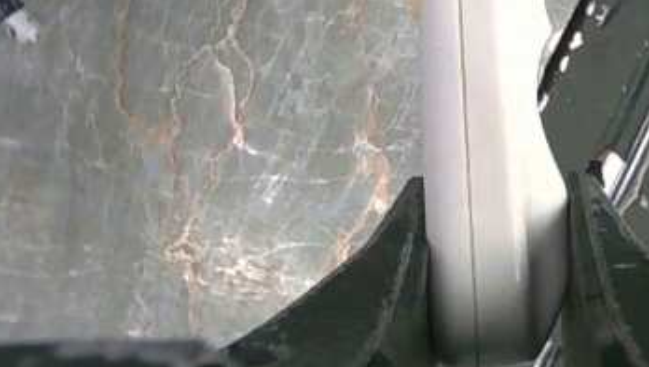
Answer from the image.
1. What's the camera's distance to the desk at (179, 103)?
0.321 m
2. What depth would a depth sensor at the camera report for the spot at (133, 265)?
0.332 m
3. Please tell me the depth of the spot at (226, 127) as seen from the camera.
0.328 m
4. What distance is the spot at (489, 217) from the camera at?
0.107 m
5. what depth is the spot at (364, 13) at
0.331 m
6. Tell me the distance from the camera to the spot at (172, 336).
0.342 m
7. how far away is the spot at (312, 280) from the camera in this shot
0.352 m
